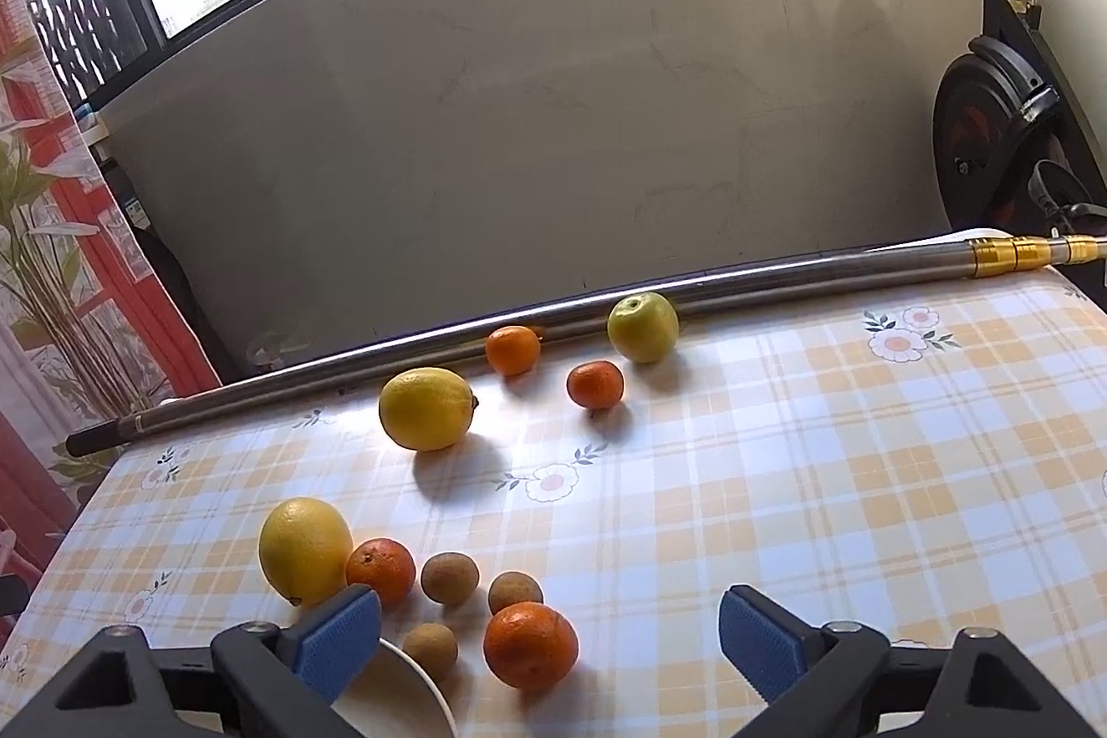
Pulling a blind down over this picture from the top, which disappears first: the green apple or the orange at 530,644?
the green apple
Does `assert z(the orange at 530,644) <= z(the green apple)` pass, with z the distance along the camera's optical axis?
yes
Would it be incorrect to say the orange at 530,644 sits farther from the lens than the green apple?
yes
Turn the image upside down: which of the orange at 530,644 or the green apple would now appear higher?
the orange
